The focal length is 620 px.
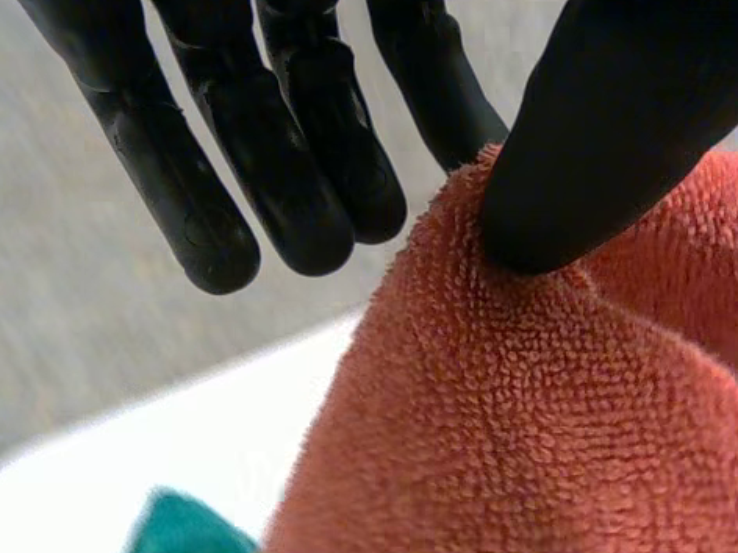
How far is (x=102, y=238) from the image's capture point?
2.227 feet

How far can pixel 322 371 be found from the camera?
0.681m

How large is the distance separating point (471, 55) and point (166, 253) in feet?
1.446

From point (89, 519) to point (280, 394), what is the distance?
0.212 metres

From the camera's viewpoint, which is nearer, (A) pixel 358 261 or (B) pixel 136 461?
(B) pixel 136 461

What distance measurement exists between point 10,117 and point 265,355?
37.2 cm

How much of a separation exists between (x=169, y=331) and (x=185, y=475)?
0.204 m

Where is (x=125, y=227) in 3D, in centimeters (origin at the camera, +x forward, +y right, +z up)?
(68.1, -26.7, 5.4)

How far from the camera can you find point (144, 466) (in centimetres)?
61.7

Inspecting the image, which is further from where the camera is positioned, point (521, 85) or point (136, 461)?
point (521, 85)

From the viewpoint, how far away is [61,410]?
28.24 inches

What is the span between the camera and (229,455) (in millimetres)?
584

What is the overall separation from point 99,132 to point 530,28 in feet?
1.745

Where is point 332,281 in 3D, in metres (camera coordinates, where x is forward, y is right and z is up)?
(0.777, -0.046, -0.007)

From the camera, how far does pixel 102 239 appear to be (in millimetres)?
679

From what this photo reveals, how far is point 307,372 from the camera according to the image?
0.683 meters

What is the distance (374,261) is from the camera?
0.794 m

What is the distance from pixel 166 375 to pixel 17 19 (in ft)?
1.342

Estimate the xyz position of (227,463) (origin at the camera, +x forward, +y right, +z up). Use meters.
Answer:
(0.574, -0.132, -0.174)

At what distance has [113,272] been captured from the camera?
0.689 metres
